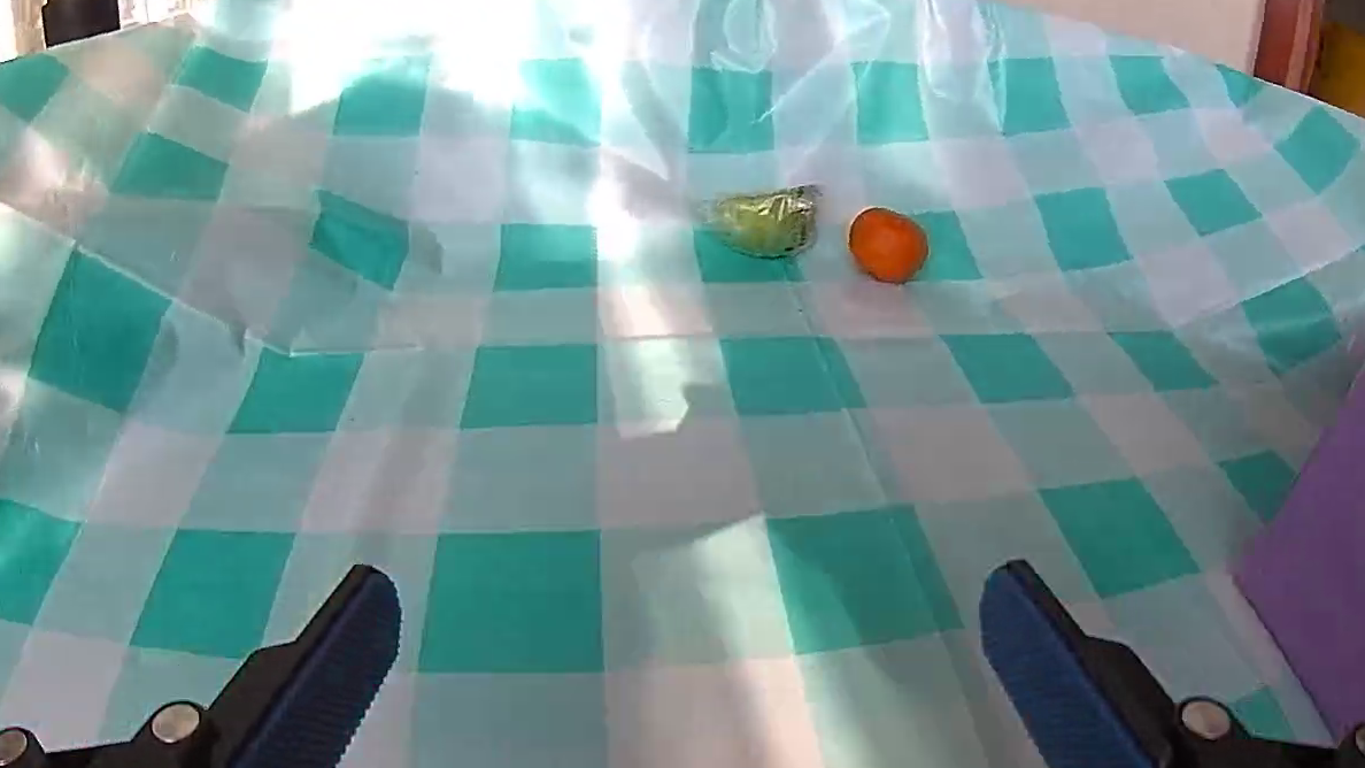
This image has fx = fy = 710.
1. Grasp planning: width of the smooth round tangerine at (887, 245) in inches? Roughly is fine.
2 inches
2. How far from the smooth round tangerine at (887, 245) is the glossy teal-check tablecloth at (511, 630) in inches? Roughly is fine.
11 inches
